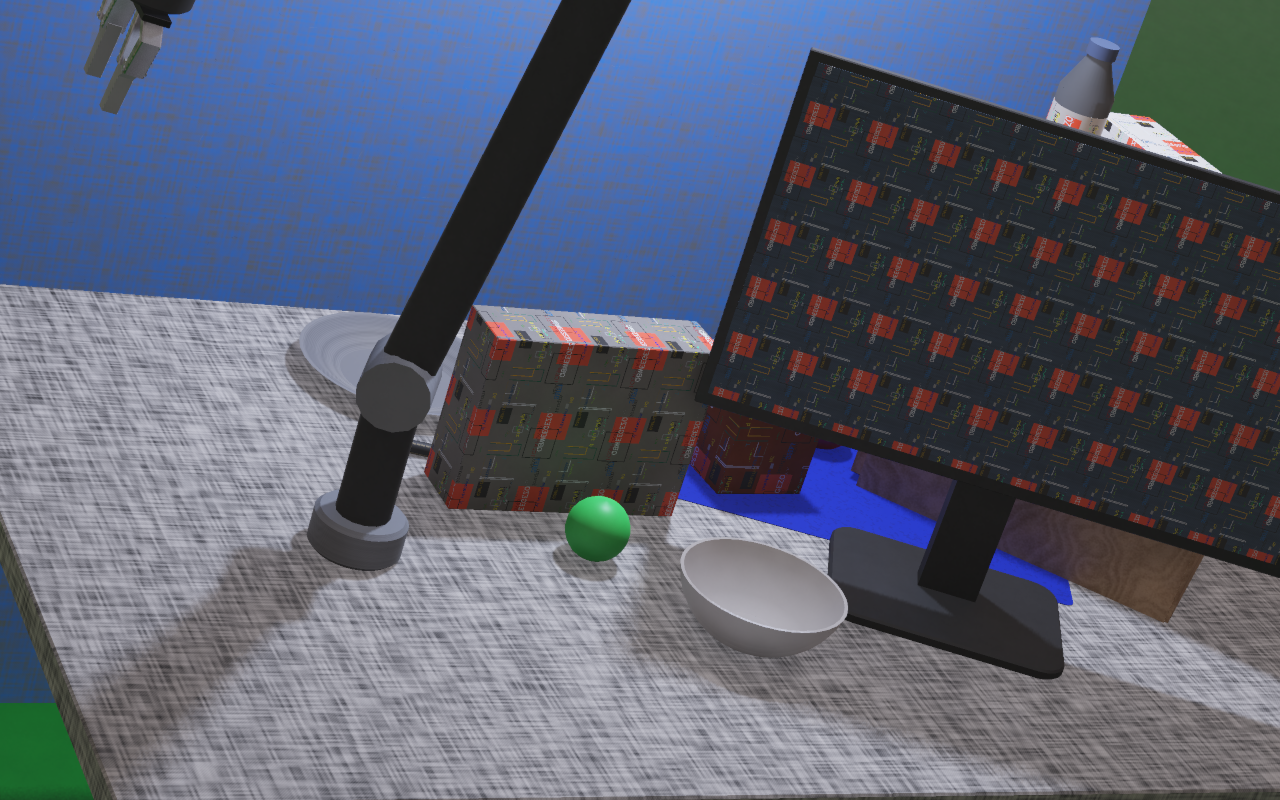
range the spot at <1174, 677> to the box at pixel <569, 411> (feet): 2
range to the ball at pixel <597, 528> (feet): 8
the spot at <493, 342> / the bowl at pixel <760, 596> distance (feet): 1
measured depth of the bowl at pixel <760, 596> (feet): 8
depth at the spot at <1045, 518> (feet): 9
